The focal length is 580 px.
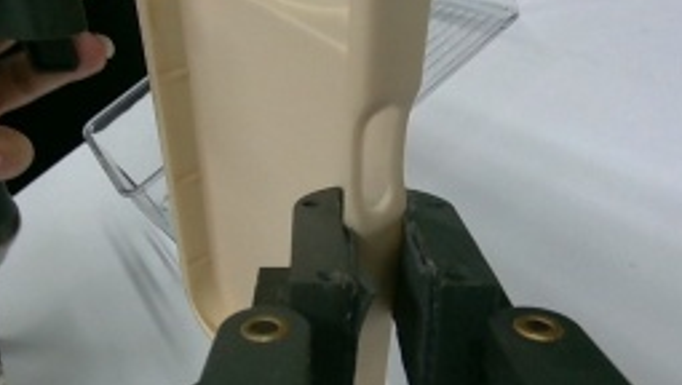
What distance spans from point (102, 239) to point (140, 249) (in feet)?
0.14

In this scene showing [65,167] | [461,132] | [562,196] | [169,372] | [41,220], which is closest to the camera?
[562,196]

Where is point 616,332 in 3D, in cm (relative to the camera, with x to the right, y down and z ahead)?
(10.0, 5.1, 21.3)

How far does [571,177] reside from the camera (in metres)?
0.27

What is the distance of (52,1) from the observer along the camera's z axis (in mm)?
126

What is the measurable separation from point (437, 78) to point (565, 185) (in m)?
0.12

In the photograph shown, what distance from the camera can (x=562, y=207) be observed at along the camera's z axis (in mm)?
259

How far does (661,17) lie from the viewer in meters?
0.31

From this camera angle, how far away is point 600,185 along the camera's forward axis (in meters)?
0.26

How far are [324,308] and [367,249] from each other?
2.1cm

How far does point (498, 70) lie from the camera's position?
0.34 metres

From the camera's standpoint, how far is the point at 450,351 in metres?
0.07

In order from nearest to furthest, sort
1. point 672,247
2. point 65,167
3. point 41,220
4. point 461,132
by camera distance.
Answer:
point 672,247, point 461,132, point 41,220, point 65,167

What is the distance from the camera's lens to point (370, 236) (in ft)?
0.30

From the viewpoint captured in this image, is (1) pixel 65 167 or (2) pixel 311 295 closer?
(2) pixel 311 295

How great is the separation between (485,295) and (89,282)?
34.2cm

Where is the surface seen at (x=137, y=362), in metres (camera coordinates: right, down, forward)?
(-0.107, 0.089, 0.298)

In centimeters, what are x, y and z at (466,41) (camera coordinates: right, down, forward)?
(7.8, -9.4, 36.6)

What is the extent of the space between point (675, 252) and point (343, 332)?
19.7cm

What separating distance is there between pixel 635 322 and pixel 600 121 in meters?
0.11

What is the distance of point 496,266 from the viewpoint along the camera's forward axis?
25.1 centimetres

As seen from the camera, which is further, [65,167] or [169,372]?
[65,167]
